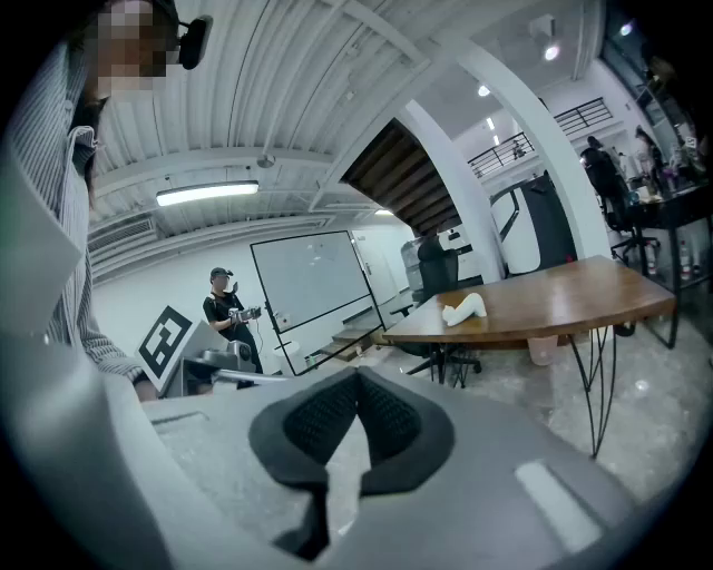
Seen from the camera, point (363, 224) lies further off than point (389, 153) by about 227 centimetres.
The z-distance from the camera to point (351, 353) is 242 centimetres.
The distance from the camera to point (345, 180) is 252 centimetres.
